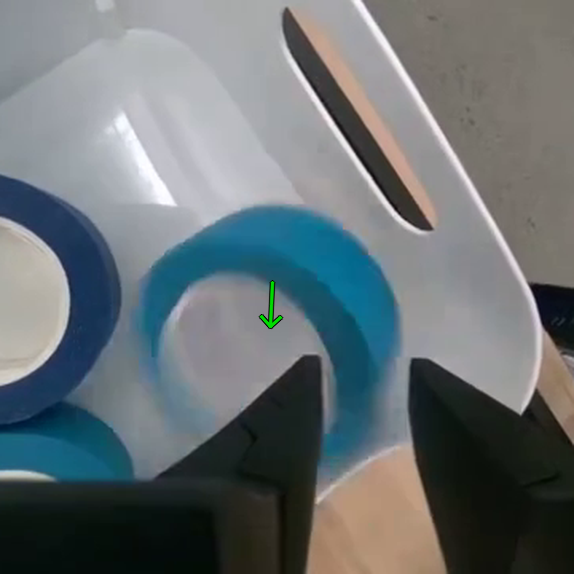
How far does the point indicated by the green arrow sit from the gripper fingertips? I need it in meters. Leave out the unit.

0.044

